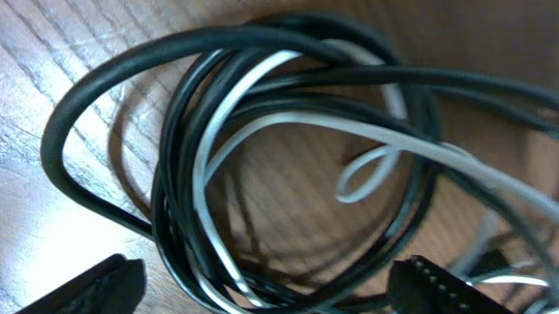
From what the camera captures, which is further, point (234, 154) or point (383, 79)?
point (234, 154)

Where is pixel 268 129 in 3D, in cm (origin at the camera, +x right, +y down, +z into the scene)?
(-0.4, -1.0, 11.7)

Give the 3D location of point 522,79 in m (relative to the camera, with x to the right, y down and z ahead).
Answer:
(0.091, -0.029, 0.128)

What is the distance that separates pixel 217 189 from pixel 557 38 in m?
0.136

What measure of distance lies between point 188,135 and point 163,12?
1.53 inches

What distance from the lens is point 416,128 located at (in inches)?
4.11

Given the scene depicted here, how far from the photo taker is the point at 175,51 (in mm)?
86

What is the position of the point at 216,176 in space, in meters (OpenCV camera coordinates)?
(-0.023, 0.007, 0.119)

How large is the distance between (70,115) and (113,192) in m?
0.031

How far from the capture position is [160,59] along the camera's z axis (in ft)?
0.288

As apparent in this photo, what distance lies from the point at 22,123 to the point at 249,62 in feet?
0.248

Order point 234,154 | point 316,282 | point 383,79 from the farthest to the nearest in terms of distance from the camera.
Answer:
point 316,282
point 234,154
point 383,79

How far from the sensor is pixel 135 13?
0.321 ft

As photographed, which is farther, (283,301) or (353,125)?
(283,301)

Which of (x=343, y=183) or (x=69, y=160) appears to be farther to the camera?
(x=343, y=183)

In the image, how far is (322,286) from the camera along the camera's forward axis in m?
0.144

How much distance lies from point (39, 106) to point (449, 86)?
0.135m

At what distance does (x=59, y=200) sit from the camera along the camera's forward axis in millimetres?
112

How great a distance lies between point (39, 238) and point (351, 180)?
11.5cm

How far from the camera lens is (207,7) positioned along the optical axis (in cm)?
10.1

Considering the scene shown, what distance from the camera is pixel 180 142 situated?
97 millimetres

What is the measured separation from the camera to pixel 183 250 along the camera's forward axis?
11.2cm

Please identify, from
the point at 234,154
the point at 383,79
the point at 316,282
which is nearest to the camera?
the point at 383,79
